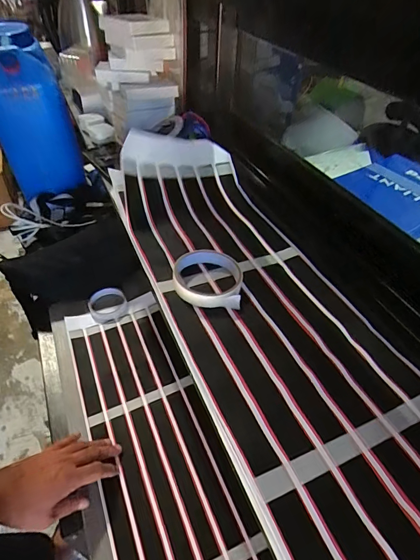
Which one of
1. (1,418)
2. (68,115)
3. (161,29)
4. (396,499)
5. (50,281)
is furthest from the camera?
(1,418)

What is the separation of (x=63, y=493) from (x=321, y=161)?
2.248 ft

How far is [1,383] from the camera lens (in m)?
1.532

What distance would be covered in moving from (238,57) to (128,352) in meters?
0.595

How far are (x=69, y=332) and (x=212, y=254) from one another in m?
0.437

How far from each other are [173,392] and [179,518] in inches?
7.76

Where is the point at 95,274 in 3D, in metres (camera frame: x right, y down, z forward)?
(-0.259, -0.013, 0.796)

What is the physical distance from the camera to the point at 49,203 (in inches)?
38.38

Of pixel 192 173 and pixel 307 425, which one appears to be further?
pixel 192 173

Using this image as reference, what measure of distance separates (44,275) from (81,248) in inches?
3.82

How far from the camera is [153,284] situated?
0.427 m

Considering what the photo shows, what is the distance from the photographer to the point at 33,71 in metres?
0.841

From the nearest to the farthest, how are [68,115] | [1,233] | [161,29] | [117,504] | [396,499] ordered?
[396,499]
[117,504]
[161,29]
[68,115]
[1,233]

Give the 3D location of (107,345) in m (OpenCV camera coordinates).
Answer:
(-0.216, 0.137, 0.744)

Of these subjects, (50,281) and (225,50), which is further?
(50,281)

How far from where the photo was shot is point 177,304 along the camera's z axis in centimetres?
41.9

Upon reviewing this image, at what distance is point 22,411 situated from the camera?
143.3cm

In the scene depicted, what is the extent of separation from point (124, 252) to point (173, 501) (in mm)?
483

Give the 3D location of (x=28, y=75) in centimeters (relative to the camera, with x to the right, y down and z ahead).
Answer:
(-43.4, -48.8, 84.3)

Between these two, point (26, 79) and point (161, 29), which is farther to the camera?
point (26, 79)

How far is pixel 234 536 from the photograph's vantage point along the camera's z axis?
50.1 cm

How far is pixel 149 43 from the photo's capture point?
67.5cm

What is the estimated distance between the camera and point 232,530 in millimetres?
508
